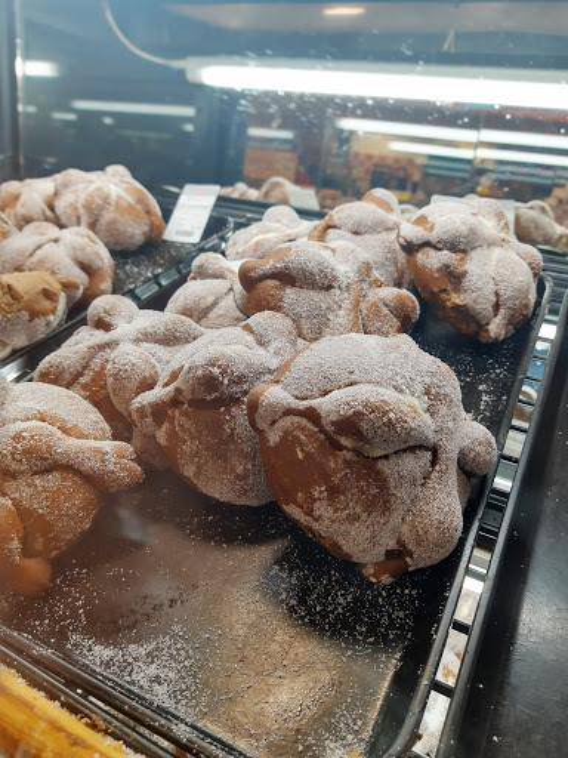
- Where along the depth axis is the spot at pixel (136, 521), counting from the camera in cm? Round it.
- 52 cm.
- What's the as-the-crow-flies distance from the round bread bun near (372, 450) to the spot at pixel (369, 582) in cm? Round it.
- 8 cm.
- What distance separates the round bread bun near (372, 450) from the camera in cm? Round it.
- 46 cm.
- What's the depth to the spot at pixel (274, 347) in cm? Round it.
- 53 cm.
